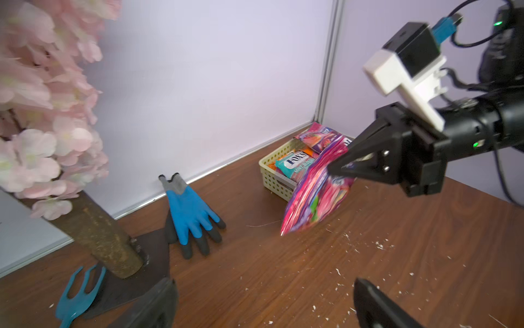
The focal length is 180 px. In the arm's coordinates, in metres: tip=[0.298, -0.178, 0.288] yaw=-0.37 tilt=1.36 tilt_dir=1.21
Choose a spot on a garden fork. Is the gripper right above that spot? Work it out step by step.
Garden fork: pixel (73, 306)
Going straight down, the gripper lands: below the image
Offset right in the image ≈ -0.350 m
Offset up in the image ≈ 0.078 m
Image right, in the arm's axes = (cos(yaw), sin(yaw)) = (cos(-0.37), sin(-0.37)) = (0.932, -0.362)
Image up, in the arm's axes = (-sin(yaw), cos(yaw)) = (0.362, 0.932)
Move = offset right × image right + offset up × image up = -0.350 × (0.932, -0.362) + 0.078 × (0.362, 0.932) = (-0.298, 0.199) m
New position = tip + move = (0.298, -0.178) + (-0.298, 0.199) = (0.000, 0.021) m
Distance to move = √((-0.298)² + 0.199²) = 0.358 m
Lined up (within 0.02 m)? 0.358 ≥ 0.02, so no
